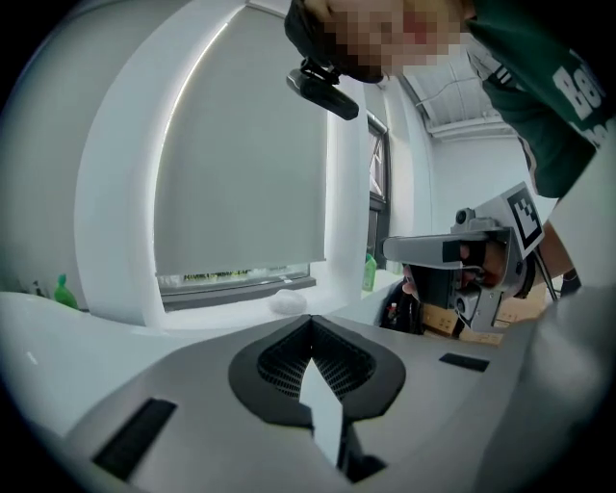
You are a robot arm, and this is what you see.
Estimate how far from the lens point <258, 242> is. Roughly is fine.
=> Approx. 527 mm
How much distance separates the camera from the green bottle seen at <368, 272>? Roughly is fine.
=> Approx. 736 mm
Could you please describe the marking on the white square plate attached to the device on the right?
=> Black-and-white blocky square marker
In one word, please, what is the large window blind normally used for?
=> Shading
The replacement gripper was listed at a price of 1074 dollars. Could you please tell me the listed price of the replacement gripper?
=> 1074 dollars
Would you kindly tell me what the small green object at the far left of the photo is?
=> A green bottle
